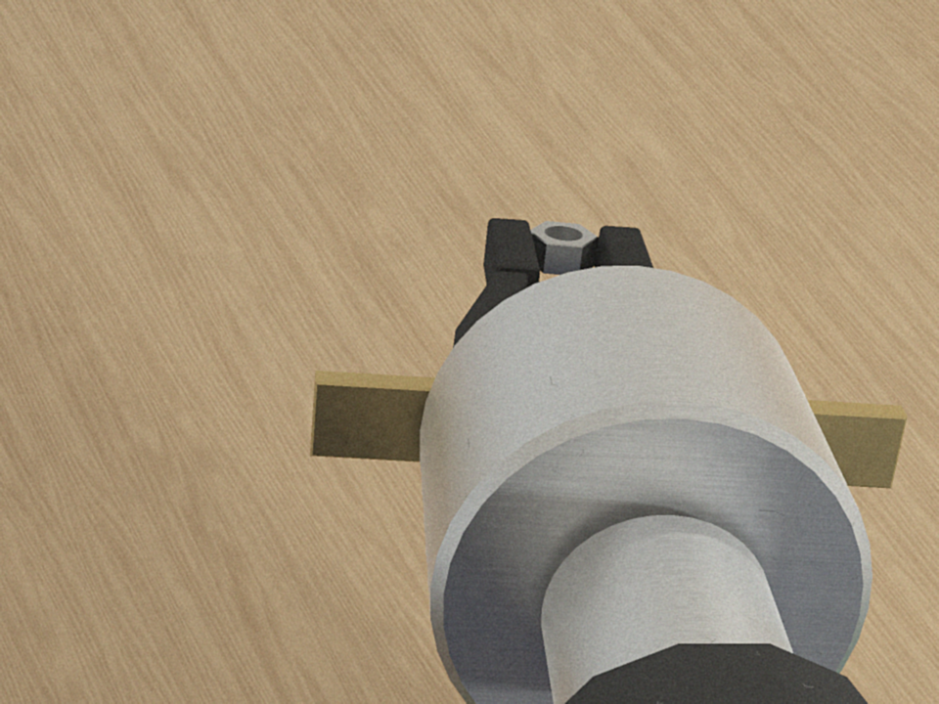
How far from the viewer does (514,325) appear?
369 mm

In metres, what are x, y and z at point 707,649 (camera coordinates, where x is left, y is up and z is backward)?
(-0.035, -0.044, -0.277)

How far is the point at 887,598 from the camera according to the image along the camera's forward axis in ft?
6.276

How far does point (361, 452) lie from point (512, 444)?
7.3 centimetres

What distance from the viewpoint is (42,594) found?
1841 millimetres

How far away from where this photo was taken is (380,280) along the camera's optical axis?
2131 millimetres

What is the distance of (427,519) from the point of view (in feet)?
1.173

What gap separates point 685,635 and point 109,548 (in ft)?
5.379

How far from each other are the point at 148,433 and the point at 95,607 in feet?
0.707

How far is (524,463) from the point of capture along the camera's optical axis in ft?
1.073

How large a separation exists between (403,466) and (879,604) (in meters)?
0.510

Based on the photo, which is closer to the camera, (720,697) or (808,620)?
(720,697)

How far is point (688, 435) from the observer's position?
0.326 m

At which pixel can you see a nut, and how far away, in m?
[563,247], 0.483 m

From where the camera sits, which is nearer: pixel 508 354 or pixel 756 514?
pixel 756 514

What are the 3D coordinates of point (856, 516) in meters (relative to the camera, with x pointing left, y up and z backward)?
(-0.070, -0.030, -0.337)

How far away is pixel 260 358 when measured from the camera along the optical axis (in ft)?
6.715
